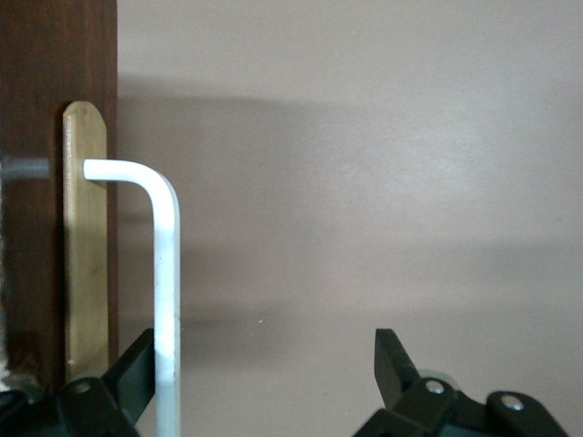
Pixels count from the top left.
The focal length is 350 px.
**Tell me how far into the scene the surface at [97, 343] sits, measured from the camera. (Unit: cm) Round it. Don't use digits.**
Fourteen centimetres

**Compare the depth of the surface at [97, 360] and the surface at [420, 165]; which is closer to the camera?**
The surface at [97, 360]

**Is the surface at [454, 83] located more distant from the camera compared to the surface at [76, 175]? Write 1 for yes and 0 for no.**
1

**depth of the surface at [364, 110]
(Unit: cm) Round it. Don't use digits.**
Twenty-eight centimetres

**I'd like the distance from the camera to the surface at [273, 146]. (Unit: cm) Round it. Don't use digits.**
Twenty-eight centimetres

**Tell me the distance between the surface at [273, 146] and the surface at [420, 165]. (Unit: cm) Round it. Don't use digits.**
Twelve centimetres

